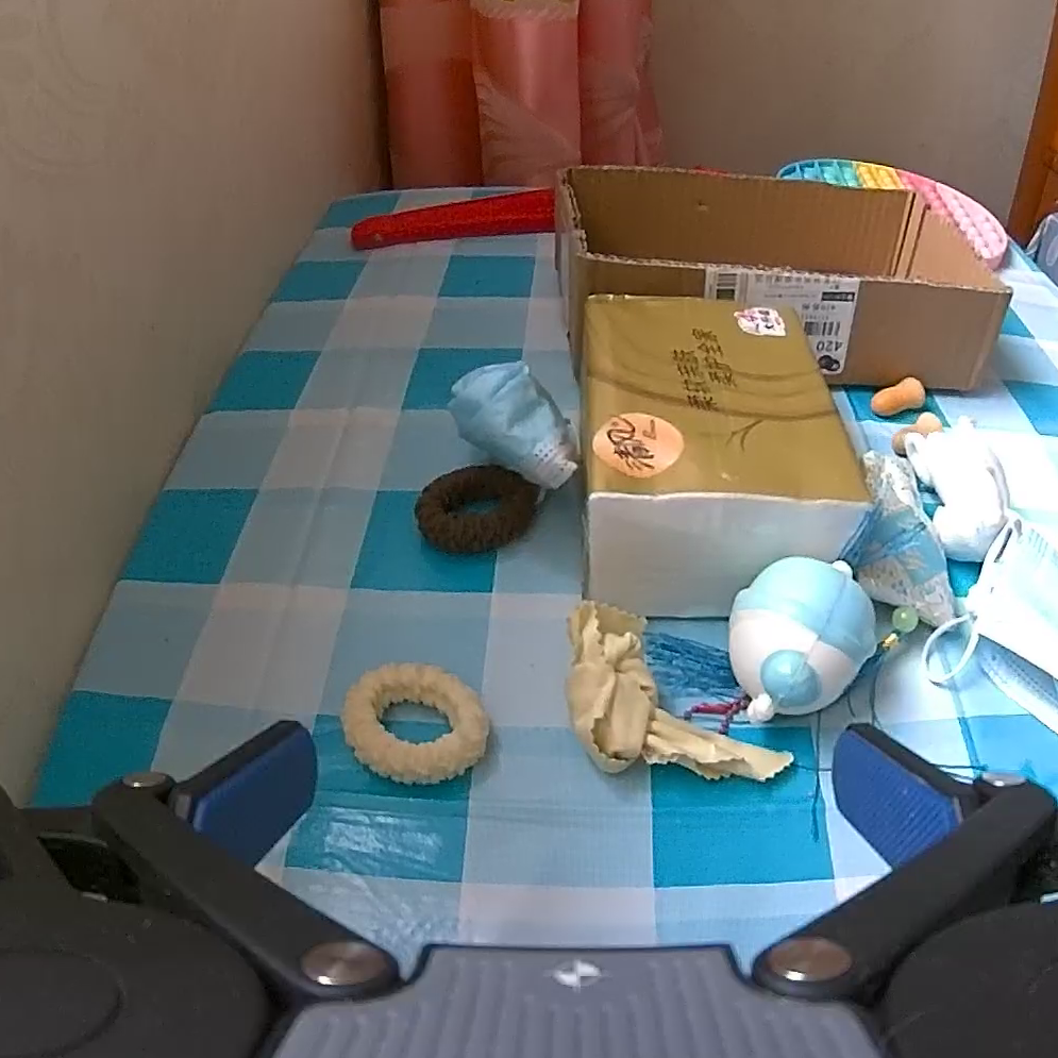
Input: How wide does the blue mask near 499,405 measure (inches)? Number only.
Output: 1.2
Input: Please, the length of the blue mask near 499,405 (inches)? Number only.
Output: 2.1
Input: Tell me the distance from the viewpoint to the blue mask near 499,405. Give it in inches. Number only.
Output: 10.9
